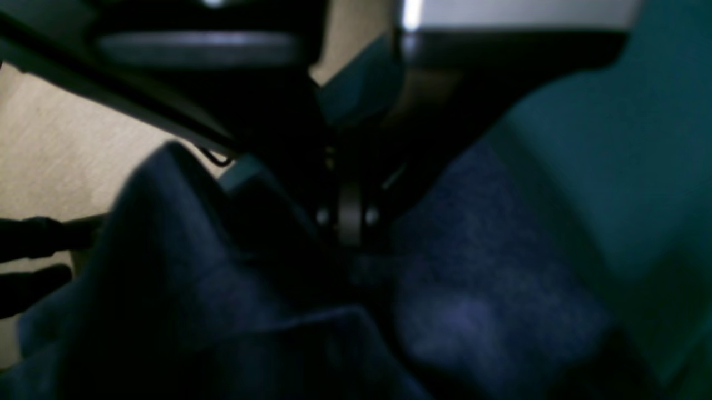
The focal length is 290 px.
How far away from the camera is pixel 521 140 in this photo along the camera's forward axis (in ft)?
0.44

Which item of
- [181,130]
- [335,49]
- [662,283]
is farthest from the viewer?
[335,49]

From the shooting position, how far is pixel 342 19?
961 millimetres

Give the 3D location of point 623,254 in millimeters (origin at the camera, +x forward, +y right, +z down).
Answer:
(125, 111, 23)

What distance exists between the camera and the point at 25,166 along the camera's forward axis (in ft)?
3.29

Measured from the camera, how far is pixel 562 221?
5.05 inches

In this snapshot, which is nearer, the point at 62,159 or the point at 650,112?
the point at 650,112

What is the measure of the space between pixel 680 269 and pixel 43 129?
1.52m

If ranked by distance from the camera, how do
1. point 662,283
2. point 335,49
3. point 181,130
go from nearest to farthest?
1. point 662,283
2. point 181,130
3. point 335,49

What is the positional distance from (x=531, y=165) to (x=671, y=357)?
0.10 meters

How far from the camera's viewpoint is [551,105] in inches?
5.25

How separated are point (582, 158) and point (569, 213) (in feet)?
0.08

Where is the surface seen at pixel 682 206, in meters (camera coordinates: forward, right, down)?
(0.124, 0.139, 0.003)

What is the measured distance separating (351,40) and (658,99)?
0.96 meters

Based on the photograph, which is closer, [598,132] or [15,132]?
[598,132]

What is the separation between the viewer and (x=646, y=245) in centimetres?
12.4

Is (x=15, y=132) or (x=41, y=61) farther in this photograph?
(x=15, y=132)

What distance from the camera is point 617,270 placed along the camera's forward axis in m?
0.12

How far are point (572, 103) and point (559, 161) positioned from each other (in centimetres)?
2.7

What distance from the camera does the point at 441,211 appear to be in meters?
0.13

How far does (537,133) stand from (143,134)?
1.16 m

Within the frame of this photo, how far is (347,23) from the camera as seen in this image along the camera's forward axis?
0.96 m

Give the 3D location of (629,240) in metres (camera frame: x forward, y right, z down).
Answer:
(0.125, 0.114, 0.017)
